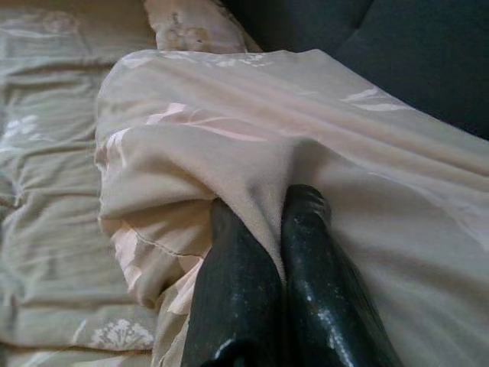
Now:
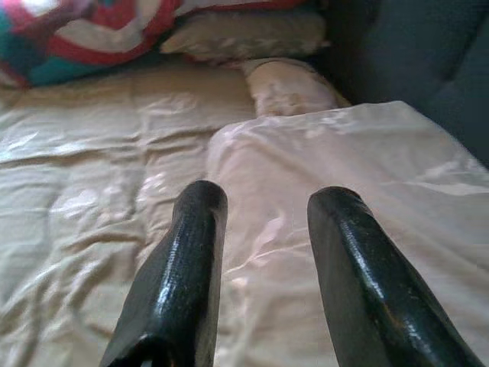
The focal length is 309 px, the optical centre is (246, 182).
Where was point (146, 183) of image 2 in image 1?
[9, 128]
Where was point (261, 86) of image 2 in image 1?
[162, 15]
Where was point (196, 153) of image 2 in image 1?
[81, 92]
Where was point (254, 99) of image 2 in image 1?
[154, 30]
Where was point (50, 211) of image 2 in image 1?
out of view
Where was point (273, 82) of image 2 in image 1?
[176, 12]
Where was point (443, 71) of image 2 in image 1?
[354, 18]
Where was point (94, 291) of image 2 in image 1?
out of view
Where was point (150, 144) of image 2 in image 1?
[10, 75]
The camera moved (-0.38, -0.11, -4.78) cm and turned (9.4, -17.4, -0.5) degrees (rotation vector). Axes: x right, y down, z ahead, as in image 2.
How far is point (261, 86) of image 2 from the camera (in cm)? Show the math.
In image 1: (162, 15)
Lens distortion: small
With the camera's turn undone = (162, 15) rotated by (-9.4, 17.4, 0.5) degrees = (261, 80)
Parallax in y = 80 - 86 = -6 px, too small to triangulate
Estimated depth ≈ 73.3 cm
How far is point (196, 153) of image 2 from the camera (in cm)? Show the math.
In image 1: (81, 92)
Lens distortion: small
With the camera's turn undone = (81, 92) rotated by (-9.4, 17.4, 0.5) degrees = (191, 151)
Parallax in x = 191 - 196 = -5 px, too small to triangulate
Estimated depth ≈ 62.4 cm
